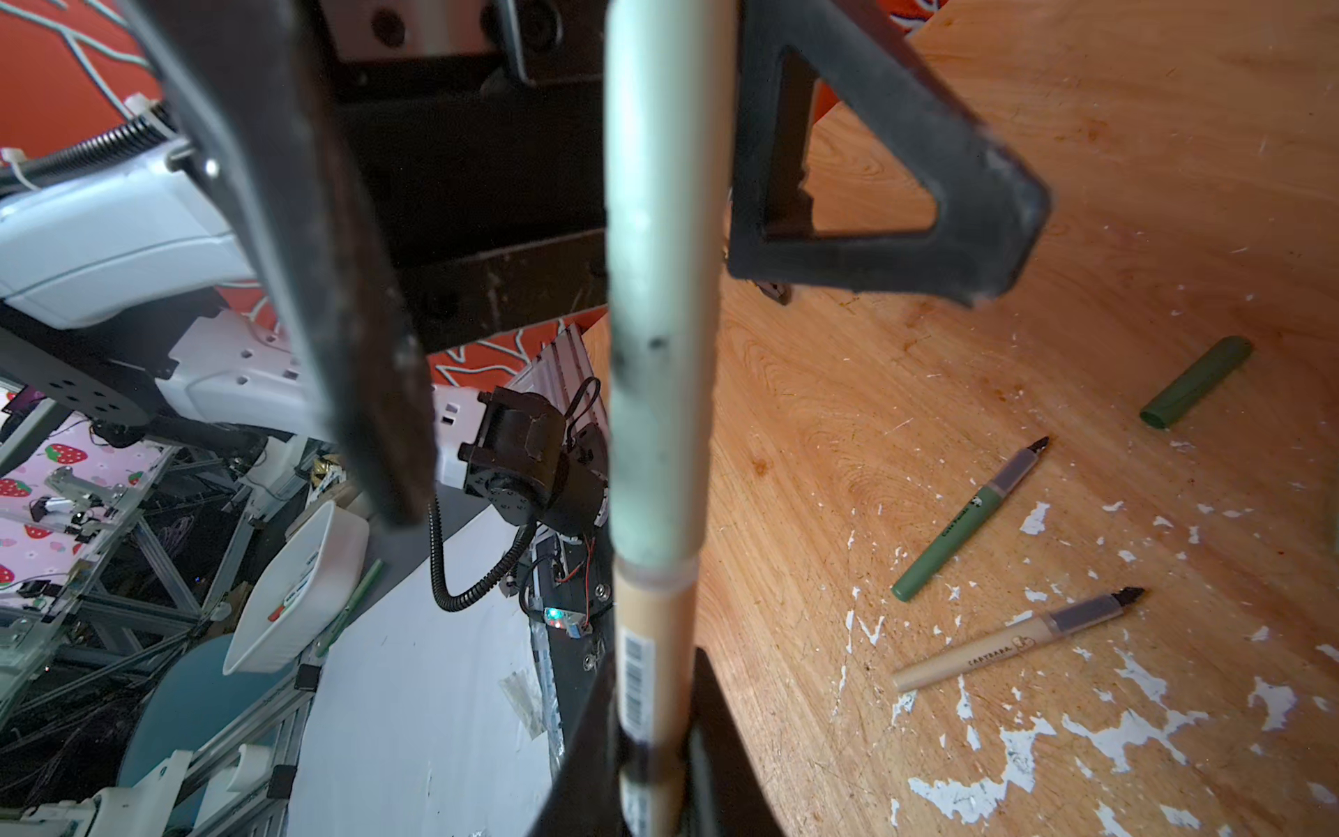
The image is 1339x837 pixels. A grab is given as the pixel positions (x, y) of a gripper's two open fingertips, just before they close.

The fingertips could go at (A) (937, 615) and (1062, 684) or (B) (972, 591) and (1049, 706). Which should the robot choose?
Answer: B

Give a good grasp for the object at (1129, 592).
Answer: [[989, 610], [1034, 681]]

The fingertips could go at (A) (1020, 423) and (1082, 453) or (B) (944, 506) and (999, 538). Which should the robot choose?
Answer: B

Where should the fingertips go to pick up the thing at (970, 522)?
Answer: [[948, 500], [1002, 538]]

